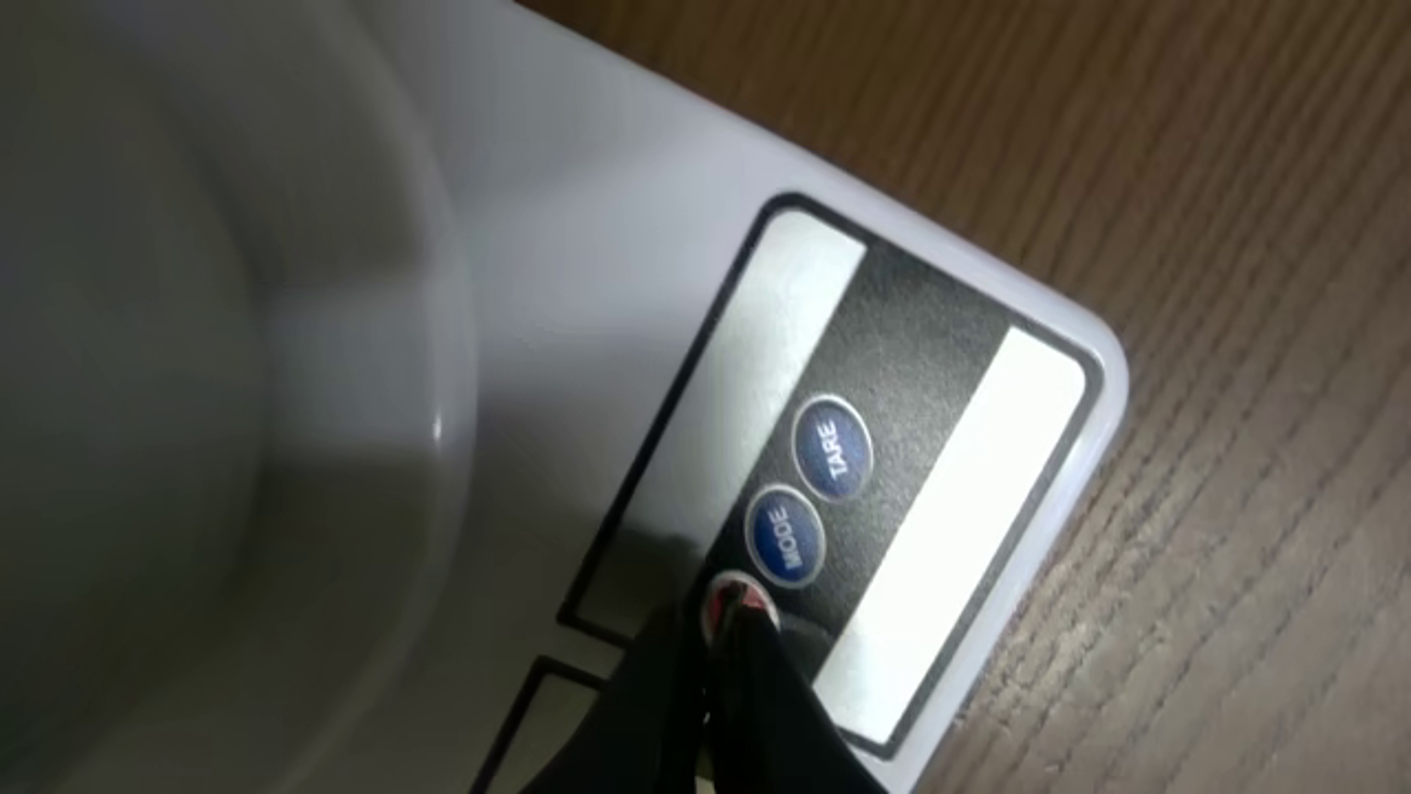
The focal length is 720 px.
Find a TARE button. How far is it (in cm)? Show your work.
Pixel: (830, 437)
Opposite edges: (833, 398), (833, 499)
Apparent size = 499 - 398 = 101 px
Physical size ≈ 1.5 cm
Depth = focal length × physical size / apparent size = 720 × 1.5 / 101 = 10.7 cm
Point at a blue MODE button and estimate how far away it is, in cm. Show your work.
Pixel: (785, 541)
Opposite edges: (751, 503), (819, 572)
Apparent size = √((819 - 751)² + (572 - 503)²) = 97 px
Physical size ≈ 1.5 cm
Depth = focal length × physical size / apparent size = 720 × 1.5 / 97 = 11.1 cm
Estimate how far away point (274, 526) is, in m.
0.09
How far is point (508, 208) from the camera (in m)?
0.10
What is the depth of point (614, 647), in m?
0.10
